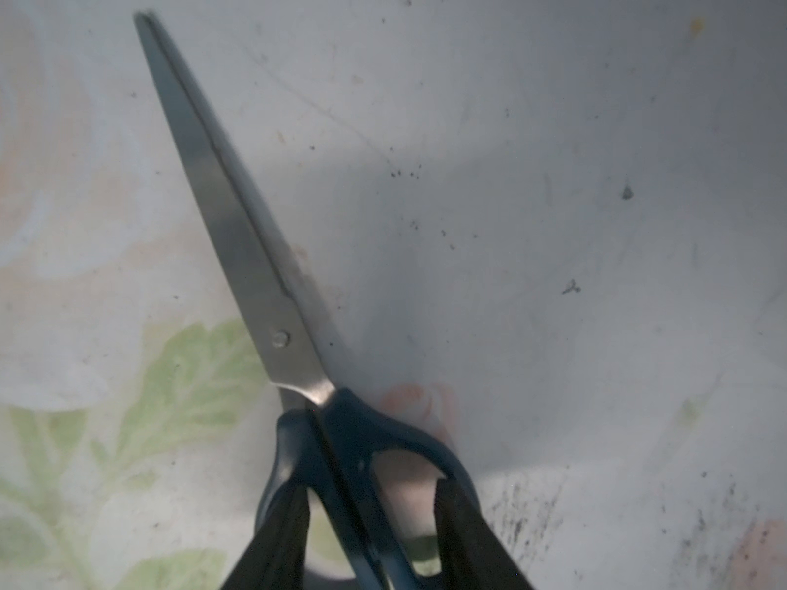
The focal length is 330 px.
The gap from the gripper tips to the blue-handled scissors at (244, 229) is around 7.8 cm.
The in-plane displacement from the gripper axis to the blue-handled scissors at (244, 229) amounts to 3.4 cm to the left and 6.5 cm up.
